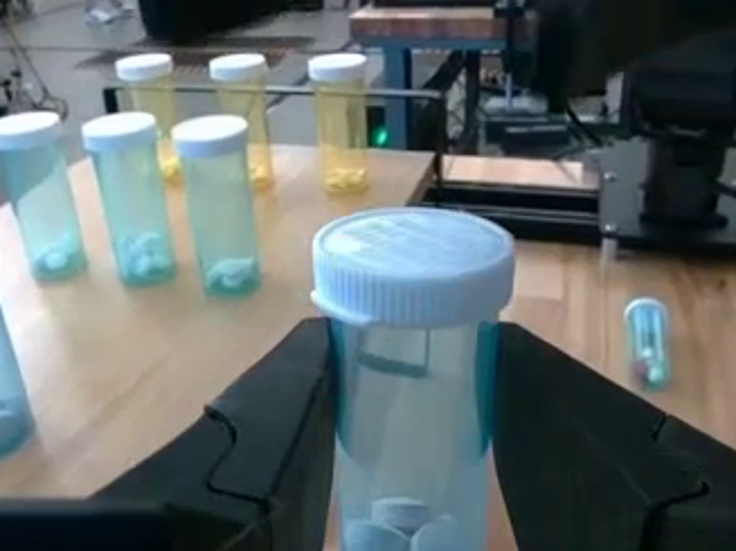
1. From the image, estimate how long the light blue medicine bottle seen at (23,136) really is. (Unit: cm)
The longest measurement of the light blue medicine bottle seen at (23,136) is around 6.4 cm.
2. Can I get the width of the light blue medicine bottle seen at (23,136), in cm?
The light blue medicine bottle seen at (23,136) is roughly 2.3 cm across.
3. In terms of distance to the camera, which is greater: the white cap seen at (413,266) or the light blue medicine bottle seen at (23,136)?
Between the white cap seen at (413,266) and the light blue medicine bottle seen at (23,136), the one lying at greater depth is the light blue medicine bottle.
